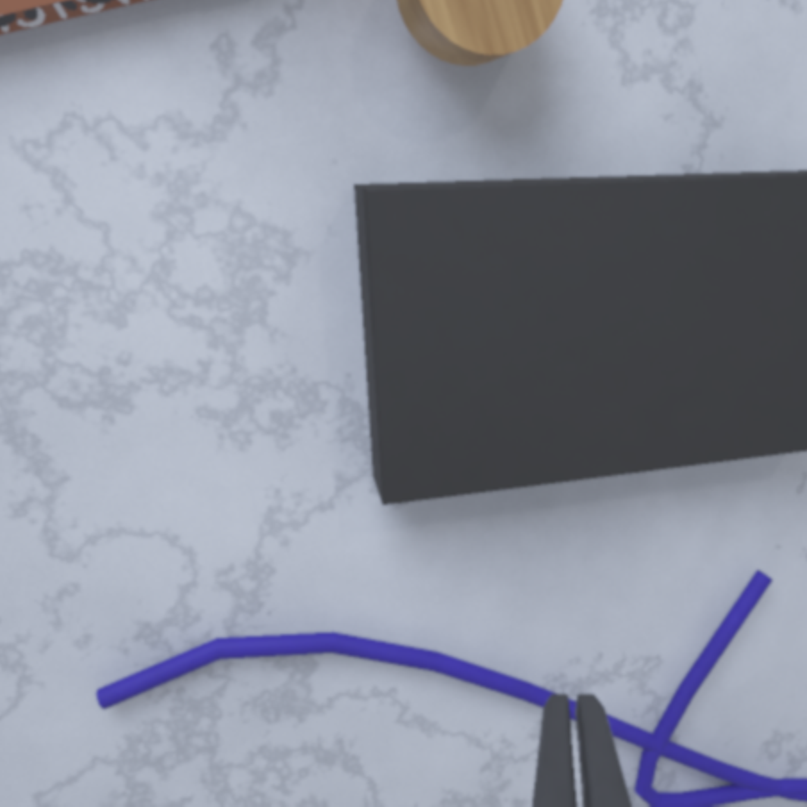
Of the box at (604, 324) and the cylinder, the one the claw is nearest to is the box.
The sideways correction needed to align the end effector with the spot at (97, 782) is eleven centimetres to the left.
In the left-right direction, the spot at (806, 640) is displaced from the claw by nine centimetres to the right.
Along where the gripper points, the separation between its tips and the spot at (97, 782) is five centimetres.
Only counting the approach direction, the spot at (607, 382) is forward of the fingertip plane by ten centimetres.
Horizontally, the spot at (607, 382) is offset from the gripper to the right.
